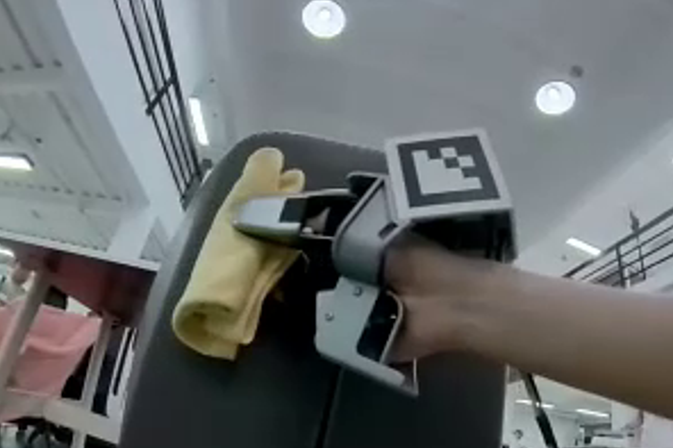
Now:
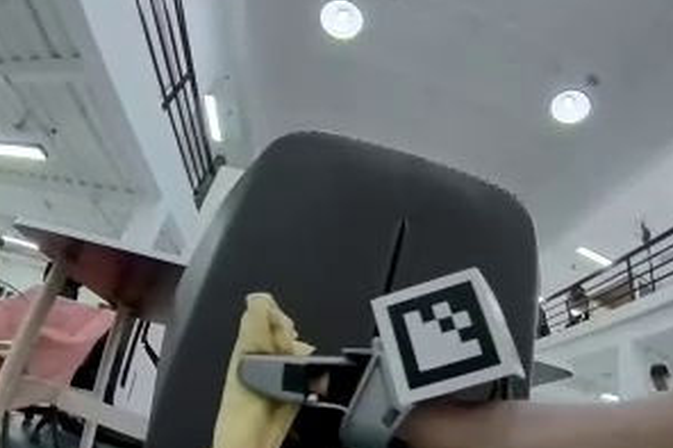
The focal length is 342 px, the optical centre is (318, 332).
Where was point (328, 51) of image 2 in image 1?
[312, 50]
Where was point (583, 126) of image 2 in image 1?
[568, 117]
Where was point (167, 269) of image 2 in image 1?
[150, 276]
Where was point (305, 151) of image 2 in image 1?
hidden
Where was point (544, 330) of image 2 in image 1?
hidden
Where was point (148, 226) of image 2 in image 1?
[136, 233]
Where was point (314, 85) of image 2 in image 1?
[299, 85]
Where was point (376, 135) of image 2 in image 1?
[362, 133]
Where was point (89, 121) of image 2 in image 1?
[74, 129]
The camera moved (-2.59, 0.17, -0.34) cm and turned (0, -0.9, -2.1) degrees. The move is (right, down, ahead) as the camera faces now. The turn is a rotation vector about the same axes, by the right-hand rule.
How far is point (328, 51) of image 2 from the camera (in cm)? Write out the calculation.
In image 1: (312, 50)
Lens distortion: too large to triangulate
Depth by eye ≈ 454.2 cm
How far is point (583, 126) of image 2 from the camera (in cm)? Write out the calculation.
In image 1: (568, 117)
Lens distortion: too large to triangulate
Depth by eye ≈ 408.6 cm
